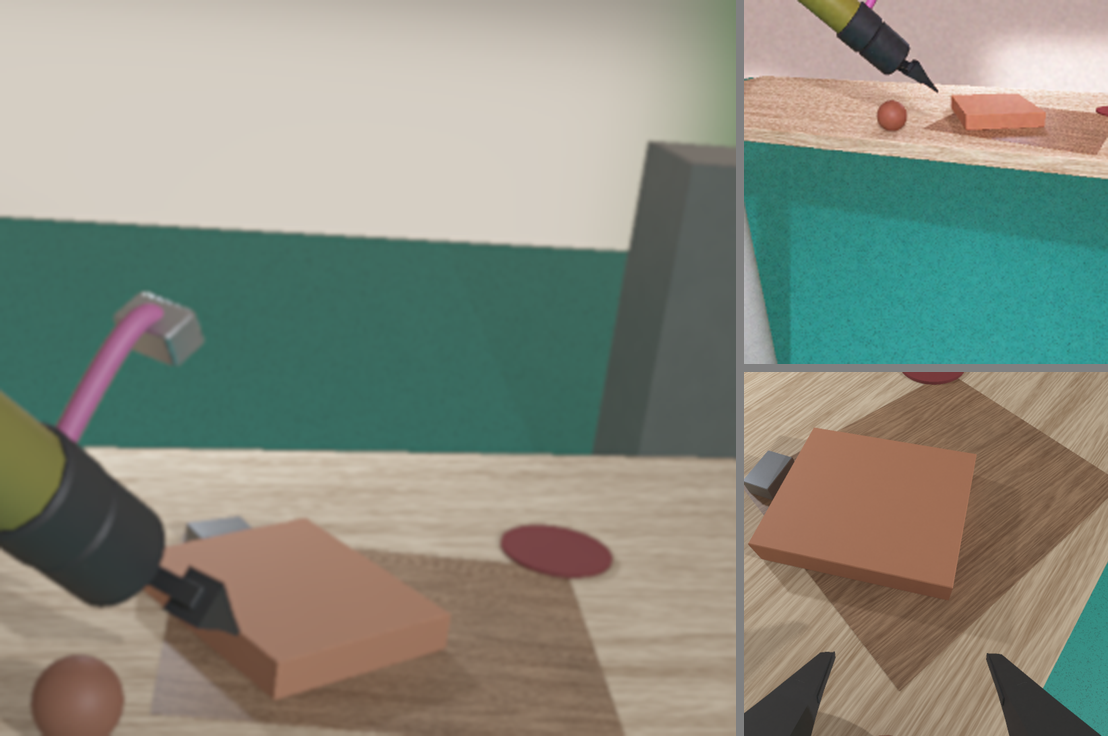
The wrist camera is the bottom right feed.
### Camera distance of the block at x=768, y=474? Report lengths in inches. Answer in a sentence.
In this image, the depth of the block at x=768, y=474 is roughly 11.9 inches.

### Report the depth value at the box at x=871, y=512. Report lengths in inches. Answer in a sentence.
The box at x=871, y=512 sits 10.8 inches from the camera.

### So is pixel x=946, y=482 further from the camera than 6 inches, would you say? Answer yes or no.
Yes

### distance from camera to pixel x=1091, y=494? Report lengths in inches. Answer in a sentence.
Measured from the camera, pixel x=1091, y=494 is 13.1 inches away.

